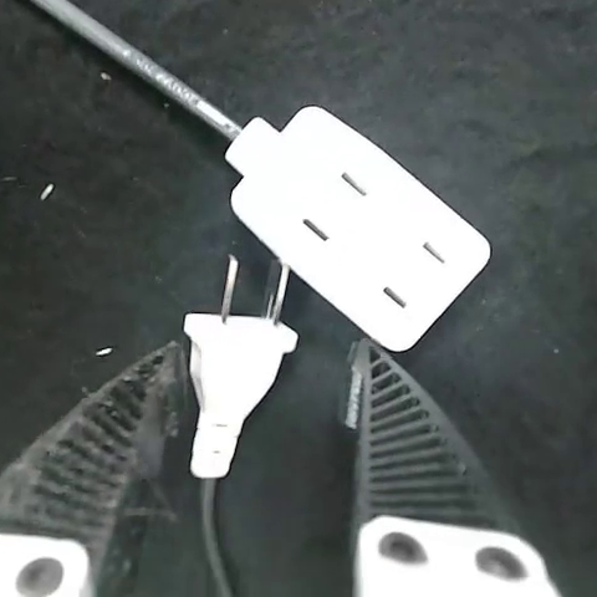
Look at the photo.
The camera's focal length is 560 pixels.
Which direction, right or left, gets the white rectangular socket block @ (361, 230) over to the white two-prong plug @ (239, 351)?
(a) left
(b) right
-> a
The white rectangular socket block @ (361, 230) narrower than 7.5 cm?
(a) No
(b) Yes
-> b
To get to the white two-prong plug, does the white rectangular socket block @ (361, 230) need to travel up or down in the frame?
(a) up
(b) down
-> b
